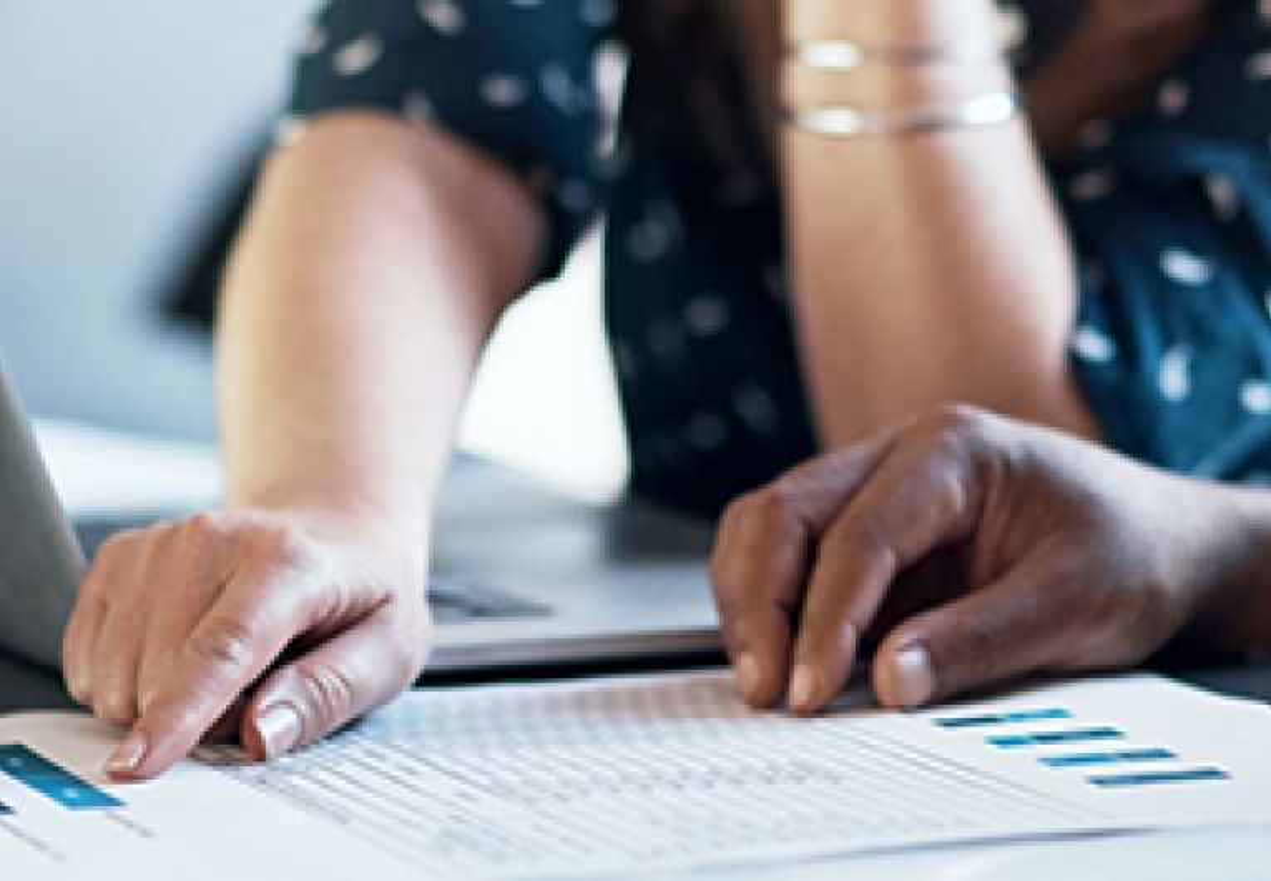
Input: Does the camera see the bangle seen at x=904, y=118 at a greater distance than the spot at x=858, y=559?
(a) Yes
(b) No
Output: a
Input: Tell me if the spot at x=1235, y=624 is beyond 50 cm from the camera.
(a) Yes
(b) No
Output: a
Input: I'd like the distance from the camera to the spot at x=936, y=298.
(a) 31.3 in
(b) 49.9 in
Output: a
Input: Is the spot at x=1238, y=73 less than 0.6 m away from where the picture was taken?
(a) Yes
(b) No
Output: b
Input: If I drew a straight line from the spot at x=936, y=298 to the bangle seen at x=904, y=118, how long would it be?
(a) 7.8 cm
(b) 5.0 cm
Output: b
